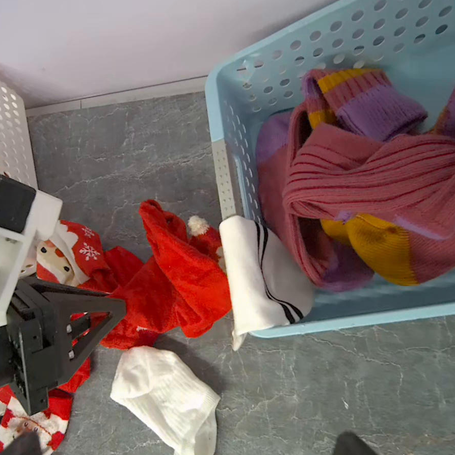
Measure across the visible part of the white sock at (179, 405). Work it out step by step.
True span ≈ 6.0 cm
Edges: (152, 429), (205, 384)
Apparent span = √((205 − 152)² + (429 − 384)²) = 70 px
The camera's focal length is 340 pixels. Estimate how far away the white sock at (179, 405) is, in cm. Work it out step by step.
Depth = focal length × true span ÷ apparent span = 340 × 6.0 ÷ 70 = 29.1 cm
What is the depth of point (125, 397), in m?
0.319
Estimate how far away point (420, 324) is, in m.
0.257
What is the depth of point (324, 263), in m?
0.257
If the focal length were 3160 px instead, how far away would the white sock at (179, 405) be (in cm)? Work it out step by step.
Depth = focal length × true span ÷ apparent span = 3160 × 6.0 ÷ 70 = 270.9 cm
